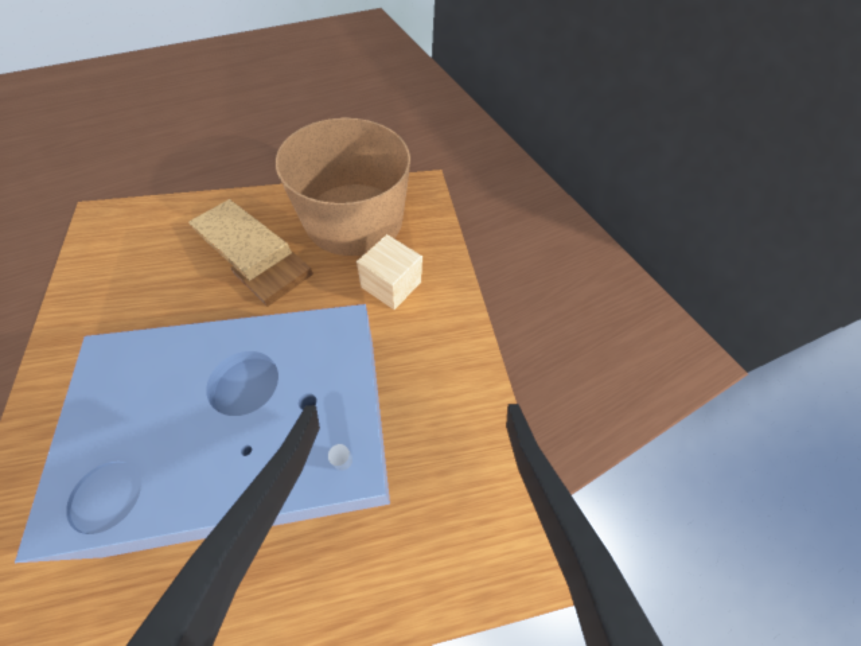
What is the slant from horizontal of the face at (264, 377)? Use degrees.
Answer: 0
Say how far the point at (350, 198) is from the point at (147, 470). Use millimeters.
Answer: 308
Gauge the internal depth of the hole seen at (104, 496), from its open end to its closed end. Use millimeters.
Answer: 3
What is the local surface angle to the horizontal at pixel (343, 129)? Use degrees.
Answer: 85
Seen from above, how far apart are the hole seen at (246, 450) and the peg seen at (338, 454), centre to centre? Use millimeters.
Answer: 57
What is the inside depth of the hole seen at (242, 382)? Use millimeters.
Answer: 12
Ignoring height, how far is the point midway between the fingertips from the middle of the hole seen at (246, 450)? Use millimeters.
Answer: 97
